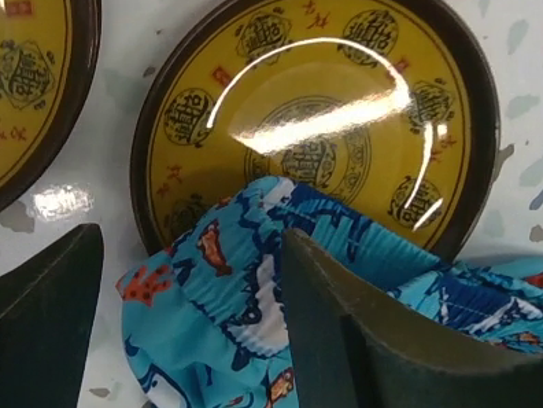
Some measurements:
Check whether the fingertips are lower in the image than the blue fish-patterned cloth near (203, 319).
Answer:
no
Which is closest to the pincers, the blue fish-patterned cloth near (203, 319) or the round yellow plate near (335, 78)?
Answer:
blue fish-patterned cloth
